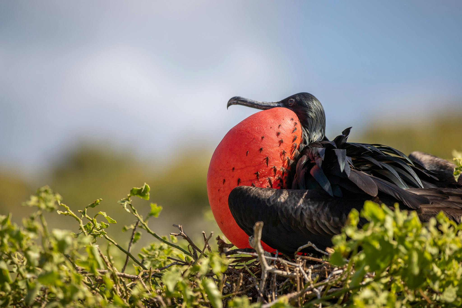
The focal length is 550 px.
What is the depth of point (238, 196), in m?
1.198
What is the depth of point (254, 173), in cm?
125.7
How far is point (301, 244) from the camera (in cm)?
118.1
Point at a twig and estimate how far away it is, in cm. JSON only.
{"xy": [154, 233], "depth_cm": 106.4}
